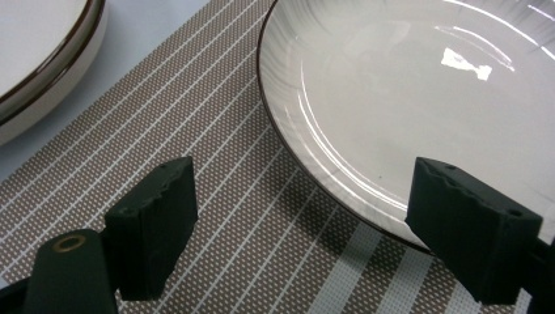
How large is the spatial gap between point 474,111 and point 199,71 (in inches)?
5.92

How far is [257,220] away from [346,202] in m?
0.04

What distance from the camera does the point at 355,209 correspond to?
0.10m

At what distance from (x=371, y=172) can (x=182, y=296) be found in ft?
0.33

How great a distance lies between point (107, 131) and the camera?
0.489 ft

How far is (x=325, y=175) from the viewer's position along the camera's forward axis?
0.12 meters

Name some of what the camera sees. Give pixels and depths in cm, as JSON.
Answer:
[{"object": "small plate", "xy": [419, 98], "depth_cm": 15.2}]

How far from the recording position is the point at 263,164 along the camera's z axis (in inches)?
5.55

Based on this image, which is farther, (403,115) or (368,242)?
(403,115)

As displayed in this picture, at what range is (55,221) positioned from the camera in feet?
0.43

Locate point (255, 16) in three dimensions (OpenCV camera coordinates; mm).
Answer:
(-13, -90, 183)

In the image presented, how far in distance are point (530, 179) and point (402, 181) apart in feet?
0.18

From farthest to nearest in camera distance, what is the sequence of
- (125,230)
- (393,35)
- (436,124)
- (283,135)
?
(393,35)
(436,124)
(283,135)
(125,230)

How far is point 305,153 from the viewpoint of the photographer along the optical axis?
0.12 meters

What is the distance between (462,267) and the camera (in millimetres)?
70

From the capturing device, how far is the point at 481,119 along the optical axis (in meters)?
0.14

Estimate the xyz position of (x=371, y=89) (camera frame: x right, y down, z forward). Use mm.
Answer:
(52, -37, 156)

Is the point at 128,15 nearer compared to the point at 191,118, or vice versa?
the point at 191,118
